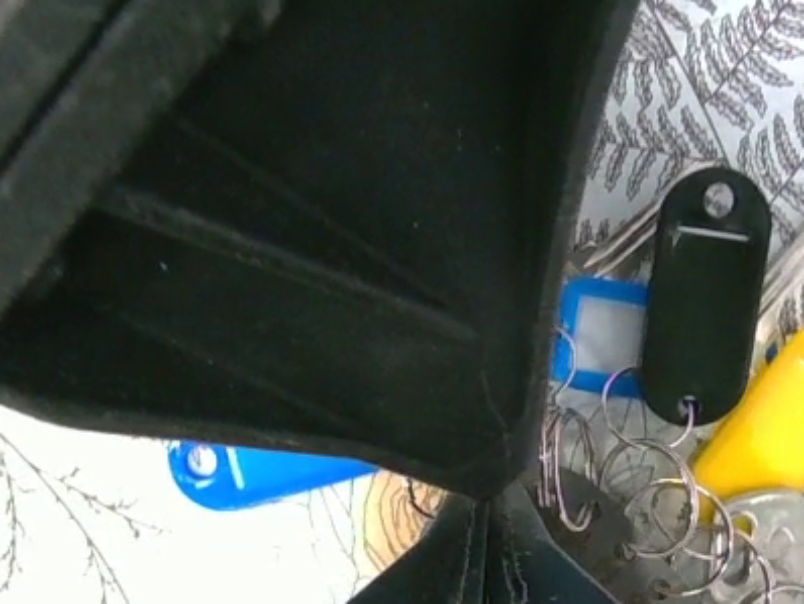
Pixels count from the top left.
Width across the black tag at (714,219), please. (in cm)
2.0 centimeters.
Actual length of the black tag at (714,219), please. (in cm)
4.8 centimeters.
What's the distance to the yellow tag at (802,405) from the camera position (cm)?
15.3 centimeters.
